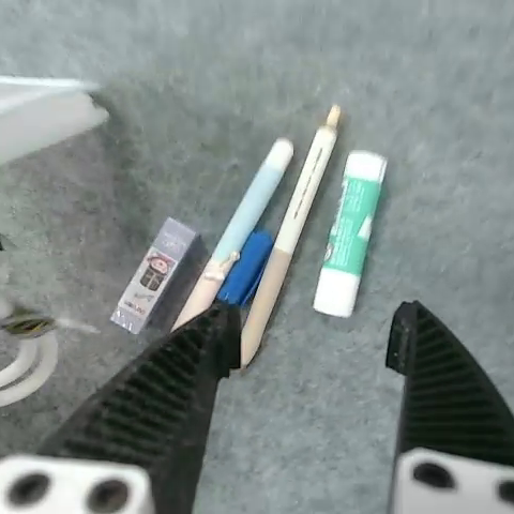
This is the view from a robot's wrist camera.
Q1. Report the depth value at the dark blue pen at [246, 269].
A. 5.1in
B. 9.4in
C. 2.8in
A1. B.

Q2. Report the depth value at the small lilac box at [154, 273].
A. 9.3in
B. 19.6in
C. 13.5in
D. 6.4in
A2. A.

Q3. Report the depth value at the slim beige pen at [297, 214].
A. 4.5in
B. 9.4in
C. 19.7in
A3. B.

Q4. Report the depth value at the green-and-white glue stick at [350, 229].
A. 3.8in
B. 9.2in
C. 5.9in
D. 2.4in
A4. B.

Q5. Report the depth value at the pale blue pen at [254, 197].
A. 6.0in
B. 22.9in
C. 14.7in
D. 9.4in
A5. D.

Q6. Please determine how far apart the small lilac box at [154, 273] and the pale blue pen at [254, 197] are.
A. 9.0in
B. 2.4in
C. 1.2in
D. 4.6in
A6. B.

